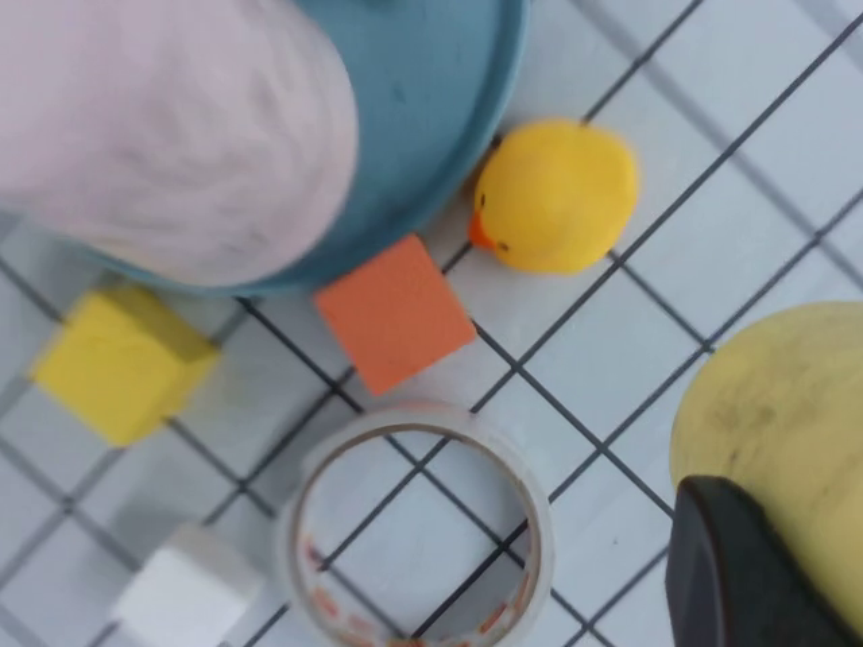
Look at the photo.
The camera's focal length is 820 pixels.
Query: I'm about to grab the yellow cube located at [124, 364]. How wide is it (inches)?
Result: I'd put it at 1.8 inches.
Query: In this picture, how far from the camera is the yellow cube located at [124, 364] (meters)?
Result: The camera is 0.259 meters from the yellow cube located at [124, 364].
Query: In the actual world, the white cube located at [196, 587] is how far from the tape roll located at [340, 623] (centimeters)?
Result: Straight line: 5.0 centimeters.
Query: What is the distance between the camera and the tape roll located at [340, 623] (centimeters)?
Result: Around 28.3 centimeters.
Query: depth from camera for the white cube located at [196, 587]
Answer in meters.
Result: The white cube located at [196, 587] sits about 0.273 meters away.
